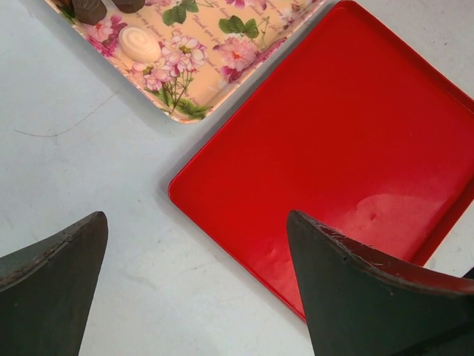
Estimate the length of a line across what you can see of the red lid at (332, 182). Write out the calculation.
Physical span ≈ 24.9 cm
Edges: (253, 273), (433, 68)
Apparent span = √((433 − 253)² + (273 − 68)²) = 273 px
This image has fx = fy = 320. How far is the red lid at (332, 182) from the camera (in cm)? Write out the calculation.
Depth = focal length × physical span / apparent span = 320 × 24.9 / 273 = 29.2 cm
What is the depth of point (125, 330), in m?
0.252
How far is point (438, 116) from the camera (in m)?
0.288
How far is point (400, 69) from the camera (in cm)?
29.3
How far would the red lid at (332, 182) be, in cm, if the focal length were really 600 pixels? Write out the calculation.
Depth = focal length × physical span / apparent span = 600 × 24.9 / 273 = 54.7 cm
